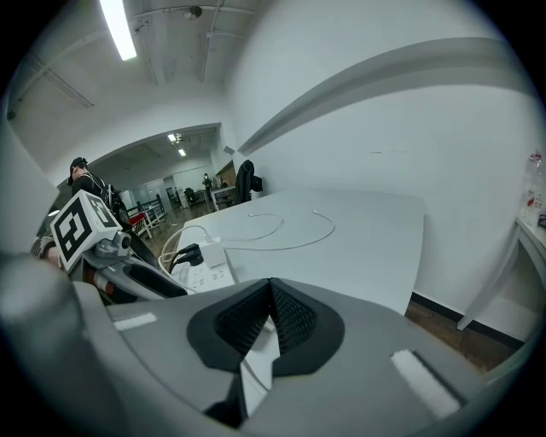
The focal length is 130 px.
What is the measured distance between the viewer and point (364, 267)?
8.34 inches

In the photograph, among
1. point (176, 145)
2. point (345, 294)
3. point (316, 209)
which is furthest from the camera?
point (176, 145)

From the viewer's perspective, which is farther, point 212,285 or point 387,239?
point 387,239

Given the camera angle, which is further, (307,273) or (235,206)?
(235,206)

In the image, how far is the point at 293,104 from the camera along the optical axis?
35.65 inches

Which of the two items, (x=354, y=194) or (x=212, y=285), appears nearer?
(x=212, y=285)

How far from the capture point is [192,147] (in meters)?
4.719

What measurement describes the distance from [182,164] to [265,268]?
21.183 ft

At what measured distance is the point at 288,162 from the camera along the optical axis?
1.445 m

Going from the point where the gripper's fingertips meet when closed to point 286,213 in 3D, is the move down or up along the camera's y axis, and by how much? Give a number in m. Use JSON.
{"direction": "up", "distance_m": 0.064}

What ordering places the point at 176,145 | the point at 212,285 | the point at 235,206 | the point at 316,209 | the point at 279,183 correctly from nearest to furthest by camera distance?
the point at 212,285 < the point at 316,209 < the point at 235,206 < the point at 279,183 < the point at 176,145

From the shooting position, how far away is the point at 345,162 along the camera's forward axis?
0.844 meters

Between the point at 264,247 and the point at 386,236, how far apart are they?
1.118ft

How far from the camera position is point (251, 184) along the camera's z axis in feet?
6.527

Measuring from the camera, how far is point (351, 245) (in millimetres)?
286

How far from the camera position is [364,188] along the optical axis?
2.547 ft

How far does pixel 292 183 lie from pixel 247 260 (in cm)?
132.6

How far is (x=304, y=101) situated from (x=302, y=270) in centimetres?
125.4

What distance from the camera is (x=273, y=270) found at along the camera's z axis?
0.269 meters

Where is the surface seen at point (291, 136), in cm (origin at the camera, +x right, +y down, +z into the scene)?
(20.6, -87.6, 125.8)

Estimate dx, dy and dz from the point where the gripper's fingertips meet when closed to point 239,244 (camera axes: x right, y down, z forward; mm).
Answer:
(-102, 40, 300)

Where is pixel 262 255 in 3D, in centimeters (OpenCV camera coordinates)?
(-2.7, 10.4, 32.9)

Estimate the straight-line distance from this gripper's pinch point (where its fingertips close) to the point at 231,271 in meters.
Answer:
0.193

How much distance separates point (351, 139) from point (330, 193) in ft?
1.415

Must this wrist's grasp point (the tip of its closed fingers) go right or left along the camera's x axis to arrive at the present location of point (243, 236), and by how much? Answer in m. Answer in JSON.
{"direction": "left", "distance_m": 0.098}

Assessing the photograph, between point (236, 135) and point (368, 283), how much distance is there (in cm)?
293.5

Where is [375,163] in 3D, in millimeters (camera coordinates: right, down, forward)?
(663, -339, 655)
